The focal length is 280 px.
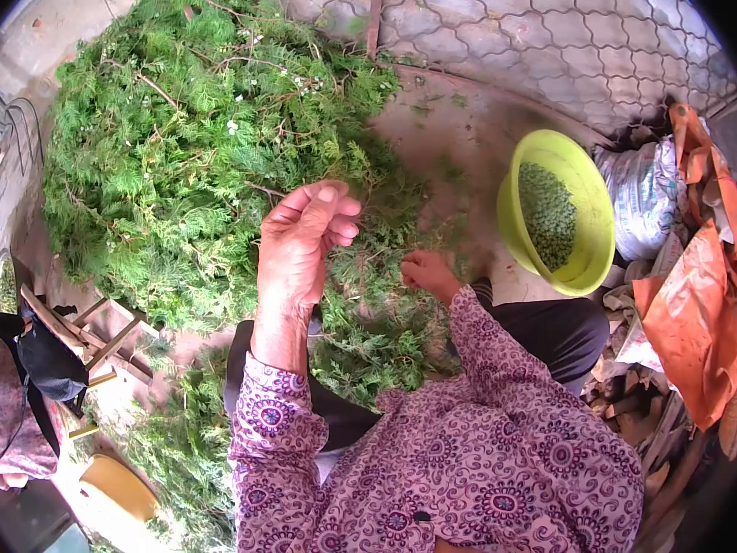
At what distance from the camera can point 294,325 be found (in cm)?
23.7

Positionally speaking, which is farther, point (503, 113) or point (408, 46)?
point (503, 113)

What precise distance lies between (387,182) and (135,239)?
671mm

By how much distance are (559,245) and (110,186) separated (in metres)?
1.34

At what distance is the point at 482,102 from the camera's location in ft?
2.54

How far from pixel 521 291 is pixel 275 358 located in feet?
2.56

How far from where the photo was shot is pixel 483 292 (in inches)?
29.50

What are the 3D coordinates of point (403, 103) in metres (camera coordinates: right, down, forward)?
(0.115, -0.528, 0.747)

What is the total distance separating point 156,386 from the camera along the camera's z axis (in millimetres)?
647

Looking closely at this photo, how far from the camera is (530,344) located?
0.44 meters

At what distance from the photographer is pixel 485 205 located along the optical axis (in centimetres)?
77.6

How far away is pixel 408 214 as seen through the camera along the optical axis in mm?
727

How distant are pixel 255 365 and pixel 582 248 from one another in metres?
0.98

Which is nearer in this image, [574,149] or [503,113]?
[574,149]

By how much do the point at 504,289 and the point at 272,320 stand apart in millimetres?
731

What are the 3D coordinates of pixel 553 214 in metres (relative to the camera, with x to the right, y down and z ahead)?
(0.582, -0.191, 0.733)

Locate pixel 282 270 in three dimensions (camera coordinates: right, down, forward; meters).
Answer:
(-0.066, -0.005, 0.211)

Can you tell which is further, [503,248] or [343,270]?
[503,248]

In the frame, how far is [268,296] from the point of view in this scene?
0.22 meters

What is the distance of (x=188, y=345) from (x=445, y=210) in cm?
83.3

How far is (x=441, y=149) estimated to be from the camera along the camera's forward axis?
75.9 cm
